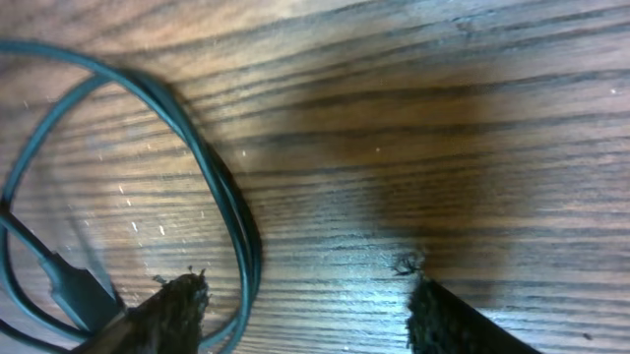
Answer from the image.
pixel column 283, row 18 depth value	85 mm
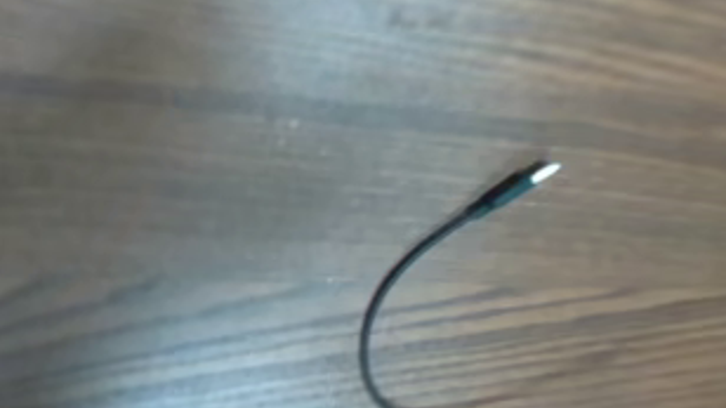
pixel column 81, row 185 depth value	367 mm
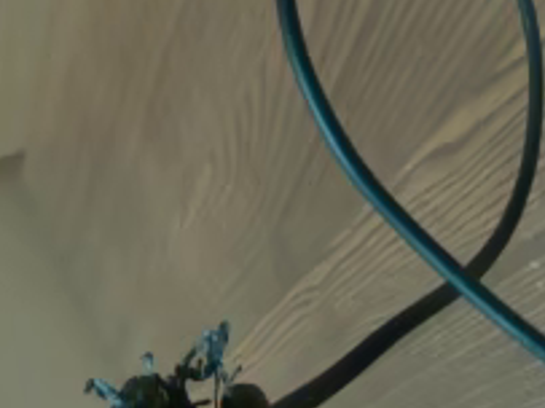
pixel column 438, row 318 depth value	533 mm
